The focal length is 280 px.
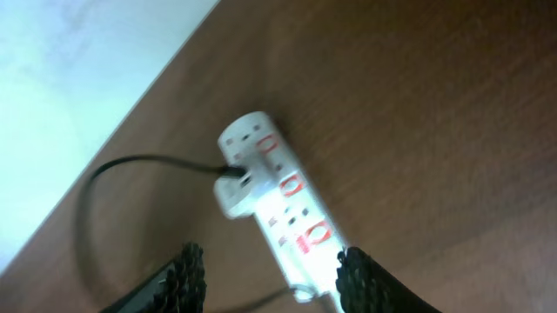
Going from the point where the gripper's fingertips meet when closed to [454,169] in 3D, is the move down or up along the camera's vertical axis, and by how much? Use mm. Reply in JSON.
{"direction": "up", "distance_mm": 23}

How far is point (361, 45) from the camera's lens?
29.5 centimetres

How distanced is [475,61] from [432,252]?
169 millimetres

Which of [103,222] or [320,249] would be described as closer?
[320,249]

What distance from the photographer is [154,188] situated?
0.443 metres

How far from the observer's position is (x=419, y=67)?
0.865ft

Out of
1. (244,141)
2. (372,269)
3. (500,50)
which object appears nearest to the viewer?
(372,269)

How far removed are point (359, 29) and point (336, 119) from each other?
0.326ft

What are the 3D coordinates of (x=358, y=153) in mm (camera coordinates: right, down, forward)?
(82, -2, 284)

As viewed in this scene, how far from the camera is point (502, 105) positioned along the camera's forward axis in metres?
0.227

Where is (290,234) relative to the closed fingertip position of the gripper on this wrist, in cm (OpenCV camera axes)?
(1.4, 4.4, 18.8)

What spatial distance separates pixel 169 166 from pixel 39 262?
0.466 metres

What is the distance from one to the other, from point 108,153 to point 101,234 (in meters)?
0.148

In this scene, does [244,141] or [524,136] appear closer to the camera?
[524,136]

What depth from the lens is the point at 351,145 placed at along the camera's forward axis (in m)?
0.288

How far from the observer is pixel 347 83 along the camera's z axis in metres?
0.298

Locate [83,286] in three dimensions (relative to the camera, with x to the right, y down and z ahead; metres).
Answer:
(-0.356, 0.243, 0.518)

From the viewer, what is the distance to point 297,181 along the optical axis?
11.35 inches

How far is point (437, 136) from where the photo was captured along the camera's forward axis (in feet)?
0.818

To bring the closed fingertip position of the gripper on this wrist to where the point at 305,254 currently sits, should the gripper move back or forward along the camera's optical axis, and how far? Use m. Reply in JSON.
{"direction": "forward", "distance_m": 0.178}

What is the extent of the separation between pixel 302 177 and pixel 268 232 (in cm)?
6.9

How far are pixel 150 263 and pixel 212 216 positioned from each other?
0.487ft

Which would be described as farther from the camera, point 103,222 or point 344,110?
point 103,222

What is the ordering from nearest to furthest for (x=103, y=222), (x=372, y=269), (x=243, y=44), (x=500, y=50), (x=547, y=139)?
(x=372, y=269) < (x=547, y=139) < (x=500, y=50) < (x=243, y=44) < (x=103, y=222)

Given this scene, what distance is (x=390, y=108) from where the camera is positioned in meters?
0.273

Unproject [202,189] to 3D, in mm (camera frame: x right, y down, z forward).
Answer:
(-101, 46, 389)

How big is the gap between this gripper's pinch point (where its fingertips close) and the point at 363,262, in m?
0.030
